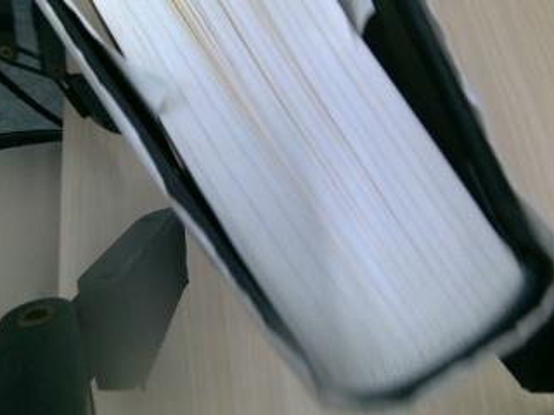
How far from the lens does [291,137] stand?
3.20 inches

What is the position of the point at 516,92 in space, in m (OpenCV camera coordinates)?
(0.199, -0.095, 0.308)

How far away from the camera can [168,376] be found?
237 mm

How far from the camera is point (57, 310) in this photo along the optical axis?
2.52 inches

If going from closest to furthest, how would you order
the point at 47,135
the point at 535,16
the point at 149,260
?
1. the point at 149,260
2. the point at 535,16
3. the point at 47,135

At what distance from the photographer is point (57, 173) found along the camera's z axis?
0.361 meters

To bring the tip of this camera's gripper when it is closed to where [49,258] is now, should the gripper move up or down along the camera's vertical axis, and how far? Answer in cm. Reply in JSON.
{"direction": "down", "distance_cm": 3.9}

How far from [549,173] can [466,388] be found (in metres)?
0.175

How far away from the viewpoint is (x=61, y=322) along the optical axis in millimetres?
61

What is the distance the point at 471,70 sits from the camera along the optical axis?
31.3 cm

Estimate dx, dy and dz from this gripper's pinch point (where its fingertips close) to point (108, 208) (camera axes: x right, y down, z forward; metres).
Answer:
(-0.130, -0.008, 0.156)

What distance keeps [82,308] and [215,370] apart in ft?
0.627

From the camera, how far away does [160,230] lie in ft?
0.281

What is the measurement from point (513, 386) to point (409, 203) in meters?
0.235

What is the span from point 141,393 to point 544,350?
0.230 metres

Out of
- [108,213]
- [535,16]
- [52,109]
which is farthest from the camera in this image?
[52,109]

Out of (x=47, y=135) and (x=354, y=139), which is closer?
(x=354, y=139)

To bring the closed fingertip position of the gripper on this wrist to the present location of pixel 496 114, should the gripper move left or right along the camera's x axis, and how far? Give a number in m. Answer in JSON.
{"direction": "right", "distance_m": 0.168}

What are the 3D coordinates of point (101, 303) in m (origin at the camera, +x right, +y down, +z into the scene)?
(-0.032, 0.017, 0.068)

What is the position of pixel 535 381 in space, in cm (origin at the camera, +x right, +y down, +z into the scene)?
(5.1, 3.4, 7.3)

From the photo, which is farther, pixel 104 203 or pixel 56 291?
pixel 56 291

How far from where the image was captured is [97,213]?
267 mm

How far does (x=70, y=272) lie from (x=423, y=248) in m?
0.246

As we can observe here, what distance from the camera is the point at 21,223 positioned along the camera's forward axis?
13.26 inches

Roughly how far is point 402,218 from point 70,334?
66 millimetres

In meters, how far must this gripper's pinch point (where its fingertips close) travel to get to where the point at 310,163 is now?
0.036

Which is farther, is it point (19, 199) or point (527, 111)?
point (19, 199)
